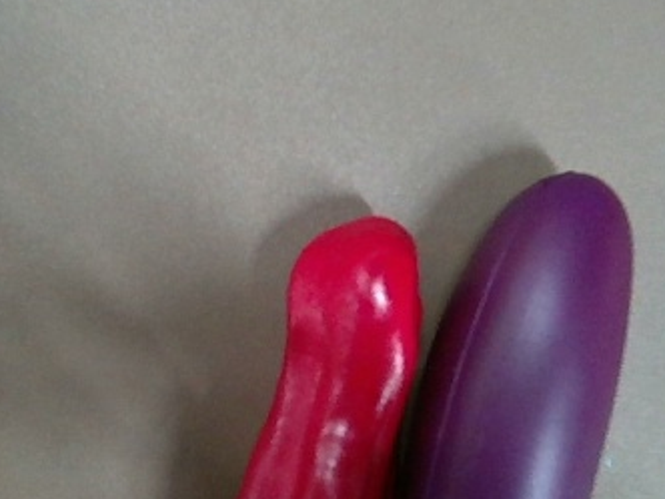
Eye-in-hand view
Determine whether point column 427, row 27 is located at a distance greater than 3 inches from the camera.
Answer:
yes
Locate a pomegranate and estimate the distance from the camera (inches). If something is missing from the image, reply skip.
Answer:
skip
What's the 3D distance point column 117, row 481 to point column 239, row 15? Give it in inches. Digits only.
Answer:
4.1
